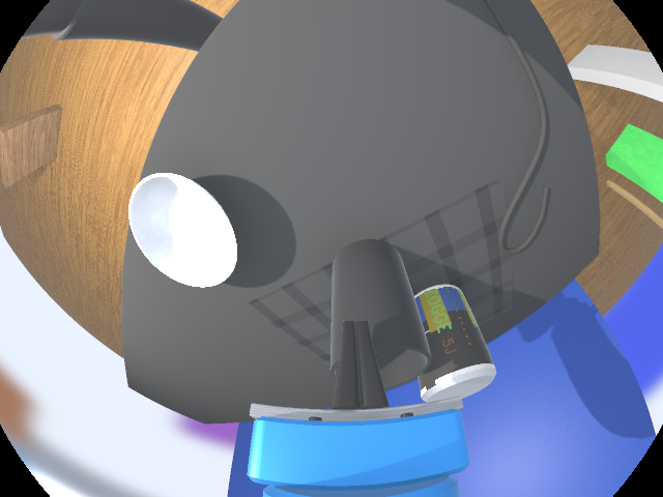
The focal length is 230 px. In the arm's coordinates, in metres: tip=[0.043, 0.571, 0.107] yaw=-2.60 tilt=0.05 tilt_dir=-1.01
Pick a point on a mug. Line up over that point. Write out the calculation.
Mug: pixel (381, 303)
Going straight down, the gripper lands at: (347, 227)
Error right in the picture ~ 0.019 m
Error up in the picture ~ -0.011 m
Picture right, in the arm's axes = (cos(yaw), sin(yaw)) = (cos(-2.60), sin(-2.60)) = (-0.857, -0.516)
Picture up, in the arm's axes = (-sin(yaw), cos(yaw)) = (0.516, -0.857)
Move = error right * picture right + error up * picture up = 0.019 * (-0.857, -0.516) + (-0.011) * (0.516, -0.857) = (-0.022, 0.000) m
New position = tip + move = (0.043, 0.571) + (-0.022, 0.000) = (0.021, 0.571) m
Distance to move = sqrt((-0.022)**2 + 0.000**2) = 0.022 m
Lined up before the move (within 0.02 m)? 0.022 >= 0.02, so no
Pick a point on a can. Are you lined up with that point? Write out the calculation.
Can: pixel (452, 346)
Going straight down, the gripper lands at: (347, 227)
Error right in the picture ~ 0.090 m
Error up in the picture ~ -0.068 m
Picture right, in the arm's axes = (cos(yaw), sin(yaw)) = (cos(-2.60), sin(-2.60)) = (-0.857, -0.516)
Picture up, in the arm's axes = (-sin(yaw), cos(yaw)) = (0.516, -0.857)
Move = error right * picture right + error up * picture up = 0.090 * (-0.857, -0.516) + (-0.068) * (0.516, -0.857) = (-0.112, 0.012) m
New position = tip + move = (0.043, 0.571) + (-0.112, 0.012) = (-0.069, 0.583) m
Distance to move = sqrt((-0.112)**2 + 0.012**2) = 0.113 m
Lined up (within 0.02 m)? 0.113 >= 0.02, so no
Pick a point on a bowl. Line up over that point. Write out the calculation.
Bowl: pixel (182, 230)
Going straight down, the gripper lands at: (347, 227)
Error right in the picture ~ -0.155 m
Error up in the picture ~ 0.002 m
Picture right, in the arm's axes = (cos(yaw), sin(yaw)) = (cos(-2.60), sin(-2.60)) = (-0.857, -0.516)
Picture up, in the arm's axes = (-sin(yaw), cos(yaw)) = (0.516, -0.857)
Move = error right * picture right + error up * picture up = -0.155 * (-0.857, -0.516) + 0.002 * (0.516, -0.857) = (0.134, 0.078) m
New position = tip + move = (0.043, 0.571) + (0.134, 0.078) = (0.177, 0.649) m
Distance to move = sqrt(0.134**2 + 0.078**2) = 0.155 m
Lined up before the move (within 0.02 m)? 0.155 >= 0.02, so no
